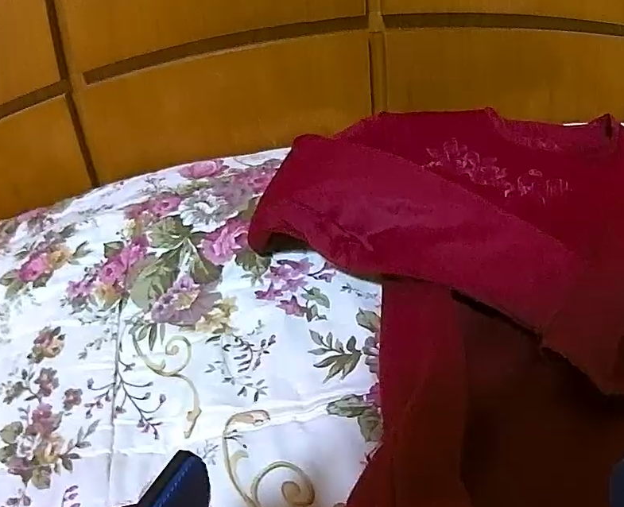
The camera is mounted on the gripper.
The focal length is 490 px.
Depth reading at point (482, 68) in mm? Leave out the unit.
584

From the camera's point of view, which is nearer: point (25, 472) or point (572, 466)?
point (572, 466)

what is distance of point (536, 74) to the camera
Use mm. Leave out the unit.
586

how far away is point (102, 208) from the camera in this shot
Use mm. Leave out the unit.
532

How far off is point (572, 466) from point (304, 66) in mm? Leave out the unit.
530

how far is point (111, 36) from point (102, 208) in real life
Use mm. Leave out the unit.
214

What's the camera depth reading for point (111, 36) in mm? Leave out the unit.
535

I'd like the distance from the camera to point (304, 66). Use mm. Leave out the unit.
578

